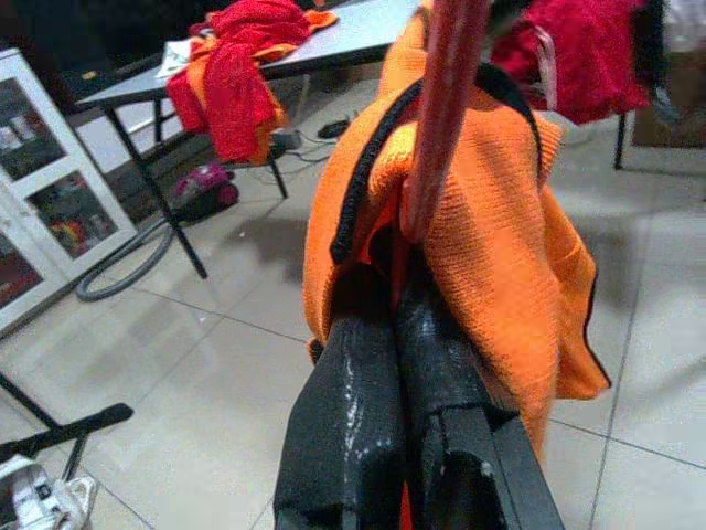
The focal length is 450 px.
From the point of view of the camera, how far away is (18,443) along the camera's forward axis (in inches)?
44.41

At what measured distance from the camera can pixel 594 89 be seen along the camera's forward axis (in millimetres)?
660

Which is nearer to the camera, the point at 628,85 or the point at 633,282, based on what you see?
the point at 628,85

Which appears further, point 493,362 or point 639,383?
point 639,383

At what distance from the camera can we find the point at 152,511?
931mm

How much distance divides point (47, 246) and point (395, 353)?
1.916 metres

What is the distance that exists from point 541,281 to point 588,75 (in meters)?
0.694

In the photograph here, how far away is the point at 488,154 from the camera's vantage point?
0.322 ft

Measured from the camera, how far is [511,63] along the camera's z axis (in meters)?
0.696

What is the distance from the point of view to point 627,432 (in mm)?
833

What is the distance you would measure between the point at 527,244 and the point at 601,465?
891mm

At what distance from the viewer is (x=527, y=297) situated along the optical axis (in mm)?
91

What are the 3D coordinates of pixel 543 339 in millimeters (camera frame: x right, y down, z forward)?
(38, 15, 90)

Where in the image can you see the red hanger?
(440, 122)

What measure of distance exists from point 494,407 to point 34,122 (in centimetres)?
191.1

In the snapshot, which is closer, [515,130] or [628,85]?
[515,130]

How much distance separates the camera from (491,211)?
0.087 metres

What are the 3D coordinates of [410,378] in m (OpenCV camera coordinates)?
(0.008, 0.017, 0.066)
